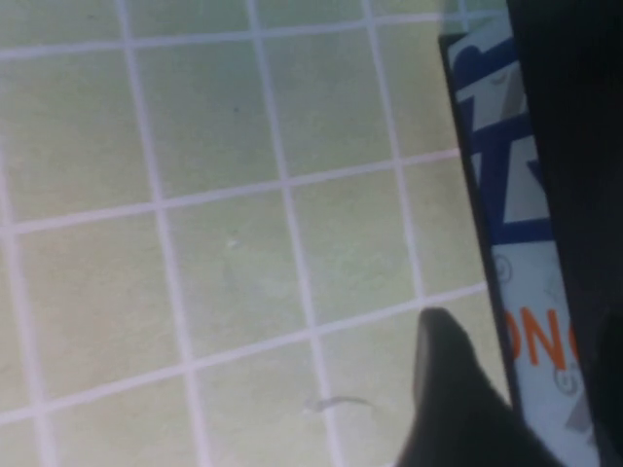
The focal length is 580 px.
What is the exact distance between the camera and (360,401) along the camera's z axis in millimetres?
190

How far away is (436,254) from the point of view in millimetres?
203

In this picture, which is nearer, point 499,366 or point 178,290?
point 178,290

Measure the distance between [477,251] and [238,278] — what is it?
0.09m

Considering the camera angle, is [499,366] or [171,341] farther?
[499,366]

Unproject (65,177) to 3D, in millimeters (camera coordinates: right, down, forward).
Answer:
(-66, -17, 163)

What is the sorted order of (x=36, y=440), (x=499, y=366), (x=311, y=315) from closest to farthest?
1. (x=36, y=440)
2. (x=311, y=315)
3. (x=499, y=366)

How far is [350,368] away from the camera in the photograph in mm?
190

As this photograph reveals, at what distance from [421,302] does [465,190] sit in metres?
0.04

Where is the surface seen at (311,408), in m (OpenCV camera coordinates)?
(0.003, 0.053, 0.184)

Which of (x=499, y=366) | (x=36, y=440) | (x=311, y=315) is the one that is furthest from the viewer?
(x=499, y=366)

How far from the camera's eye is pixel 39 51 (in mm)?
163

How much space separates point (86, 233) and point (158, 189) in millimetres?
24

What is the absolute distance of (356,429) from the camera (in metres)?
0.19

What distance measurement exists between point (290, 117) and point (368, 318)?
70 millimetres

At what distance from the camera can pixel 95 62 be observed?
6.60 inches

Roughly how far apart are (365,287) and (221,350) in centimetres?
5.1

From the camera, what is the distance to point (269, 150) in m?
0.18

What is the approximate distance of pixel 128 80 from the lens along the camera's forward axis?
0.17 metres

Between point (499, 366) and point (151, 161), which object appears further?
point (499, 366)

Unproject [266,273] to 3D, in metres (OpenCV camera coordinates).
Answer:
(-0.012, 0.011, 0.182)

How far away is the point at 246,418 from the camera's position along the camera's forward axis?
17.7 centimetres
